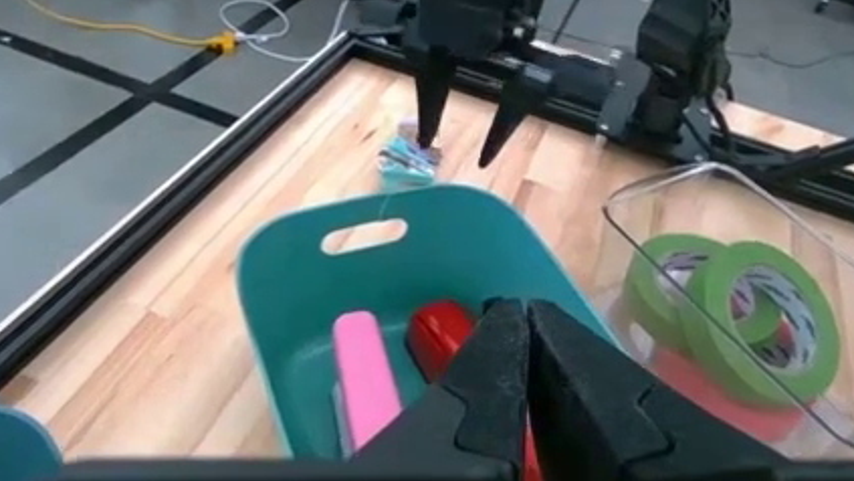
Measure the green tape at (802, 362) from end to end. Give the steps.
Real size ≈ 12.3 cm
Endpoints: (763, 243), (763, 405)
Size in the image = 405 - 243 = 162 px
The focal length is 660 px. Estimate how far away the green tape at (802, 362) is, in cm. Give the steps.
Distance = focal length × real size / size in the image = 660 × 12.3 / 162 = 50.1 cm
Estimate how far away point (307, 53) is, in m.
2.415
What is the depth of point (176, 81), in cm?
214.5
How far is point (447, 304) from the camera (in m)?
0.474
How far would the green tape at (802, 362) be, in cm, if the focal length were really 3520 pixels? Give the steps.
Distance = focal length × real size / size in the image = 3520 × 12.3 / 162 = 267.3 cm
